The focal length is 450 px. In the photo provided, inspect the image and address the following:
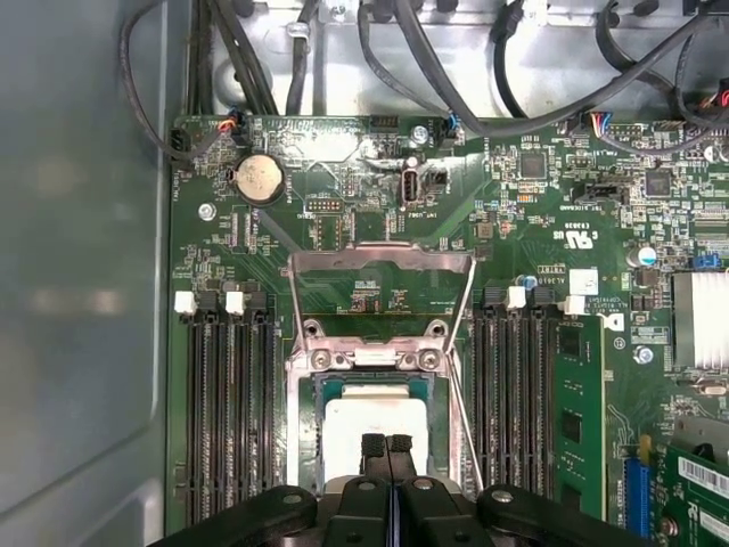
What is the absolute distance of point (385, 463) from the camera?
0.134 meters

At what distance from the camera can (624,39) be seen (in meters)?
0.223

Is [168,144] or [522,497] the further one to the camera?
[168,144]

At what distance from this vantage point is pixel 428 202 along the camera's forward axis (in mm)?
202

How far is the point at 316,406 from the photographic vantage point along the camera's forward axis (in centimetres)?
19.3

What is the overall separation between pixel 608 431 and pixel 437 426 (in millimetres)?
77

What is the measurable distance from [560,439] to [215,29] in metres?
0.245

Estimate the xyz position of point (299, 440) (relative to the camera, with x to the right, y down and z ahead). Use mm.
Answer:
(-27, 70, 194)

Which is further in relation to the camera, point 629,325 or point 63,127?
point 629,325

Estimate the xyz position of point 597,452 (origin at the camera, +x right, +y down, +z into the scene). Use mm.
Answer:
(88, 65, 168)

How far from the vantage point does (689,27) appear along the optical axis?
7.30 inches

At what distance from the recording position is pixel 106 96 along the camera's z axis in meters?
0.149

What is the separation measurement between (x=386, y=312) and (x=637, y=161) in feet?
0.441

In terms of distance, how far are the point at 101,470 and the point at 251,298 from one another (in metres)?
0.079

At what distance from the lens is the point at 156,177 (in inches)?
7.54

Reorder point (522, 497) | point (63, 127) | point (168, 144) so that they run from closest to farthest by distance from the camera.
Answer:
point (522, 497)
point (63, 127)
point (168, 144)

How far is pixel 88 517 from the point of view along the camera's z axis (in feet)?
0.471
